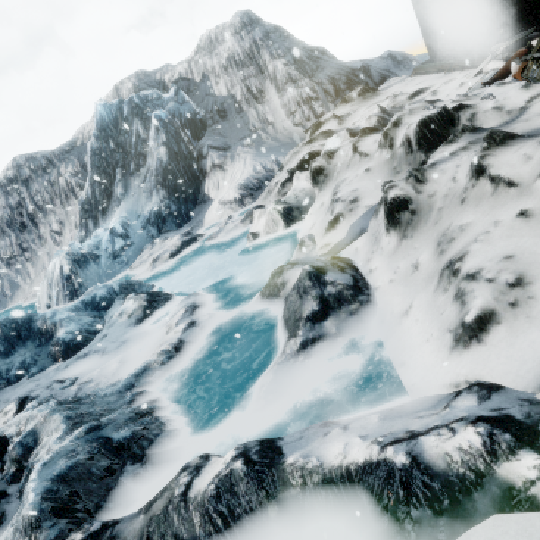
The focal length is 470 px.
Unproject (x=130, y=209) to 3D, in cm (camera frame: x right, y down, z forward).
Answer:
(-505, -213, 1885)

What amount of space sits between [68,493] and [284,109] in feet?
54.8

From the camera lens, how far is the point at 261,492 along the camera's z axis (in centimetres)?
376

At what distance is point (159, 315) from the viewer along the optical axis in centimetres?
1014

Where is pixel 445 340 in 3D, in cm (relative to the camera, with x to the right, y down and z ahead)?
(165, 66, 419)

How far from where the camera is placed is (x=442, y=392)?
12.5 ft

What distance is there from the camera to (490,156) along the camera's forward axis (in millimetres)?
5325

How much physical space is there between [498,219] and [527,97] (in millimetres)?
3880

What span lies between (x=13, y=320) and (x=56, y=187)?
1425 cm

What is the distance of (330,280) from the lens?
245 inches

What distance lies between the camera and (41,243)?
2358cm

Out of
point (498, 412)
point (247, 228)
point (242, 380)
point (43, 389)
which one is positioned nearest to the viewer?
point (498, 412)

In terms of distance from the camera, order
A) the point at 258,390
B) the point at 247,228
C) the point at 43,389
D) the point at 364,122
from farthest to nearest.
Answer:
the point at 247,228 > the point at 364,122 > the point at 43,389 > the point at 258,390

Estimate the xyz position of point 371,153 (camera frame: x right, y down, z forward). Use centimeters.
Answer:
(205, -226, 939)

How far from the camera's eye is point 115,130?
70.4ft

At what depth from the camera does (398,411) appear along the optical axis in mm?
3879

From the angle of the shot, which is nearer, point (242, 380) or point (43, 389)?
point (242, 380)

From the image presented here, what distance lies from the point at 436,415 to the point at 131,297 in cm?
859

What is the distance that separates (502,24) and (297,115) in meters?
8.87

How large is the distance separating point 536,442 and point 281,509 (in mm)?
2036

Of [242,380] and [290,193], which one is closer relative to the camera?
[242,380]

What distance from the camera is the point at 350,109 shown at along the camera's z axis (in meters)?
16.0
